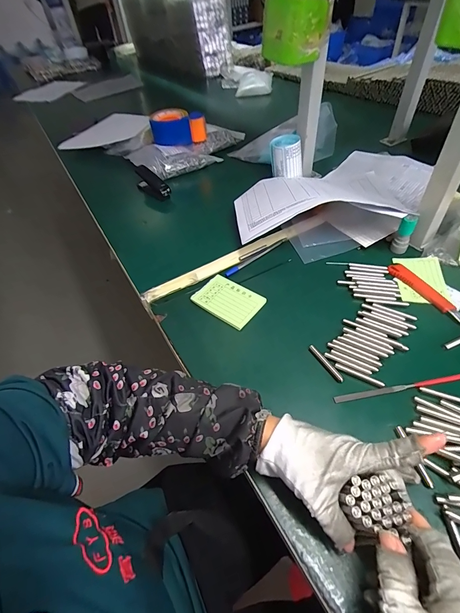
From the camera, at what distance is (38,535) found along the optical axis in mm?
206

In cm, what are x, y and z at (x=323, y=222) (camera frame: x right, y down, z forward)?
(18.2, -16.3, 61.5)

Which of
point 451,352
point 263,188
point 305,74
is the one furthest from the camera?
point 263,188

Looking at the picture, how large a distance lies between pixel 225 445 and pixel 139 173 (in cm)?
70.4

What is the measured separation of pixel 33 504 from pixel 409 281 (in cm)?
52.3

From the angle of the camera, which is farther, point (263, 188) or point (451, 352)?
point (263, 188)

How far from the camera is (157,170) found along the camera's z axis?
784 millimetres

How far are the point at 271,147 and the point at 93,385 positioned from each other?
580 mm

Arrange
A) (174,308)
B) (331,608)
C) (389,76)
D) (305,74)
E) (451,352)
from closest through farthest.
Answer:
1. (331,608)
2. (451,352)
3. (174,308)
4. (305,74)
5. (389,76)

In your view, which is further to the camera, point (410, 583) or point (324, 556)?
point (324, 556)

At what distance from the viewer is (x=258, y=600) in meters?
0.415

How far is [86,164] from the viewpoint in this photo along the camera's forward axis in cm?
100.3

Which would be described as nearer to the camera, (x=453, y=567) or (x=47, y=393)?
(x=453, y=567)

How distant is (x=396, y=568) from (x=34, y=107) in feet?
7.946

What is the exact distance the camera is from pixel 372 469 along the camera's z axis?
26.3 centimetres

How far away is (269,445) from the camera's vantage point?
0.953 ft

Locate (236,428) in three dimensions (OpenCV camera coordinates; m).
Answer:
(0.006, 0.113, 0.295)

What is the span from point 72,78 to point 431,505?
2653 millimetres

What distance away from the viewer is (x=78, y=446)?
0.278m

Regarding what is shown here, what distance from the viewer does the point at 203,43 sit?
1.480 m

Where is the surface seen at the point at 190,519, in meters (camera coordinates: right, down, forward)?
(-0.050, 0.270, 0.404)

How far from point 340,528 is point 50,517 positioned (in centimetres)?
22.2

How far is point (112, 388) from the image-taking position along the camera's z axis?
306 millimetres
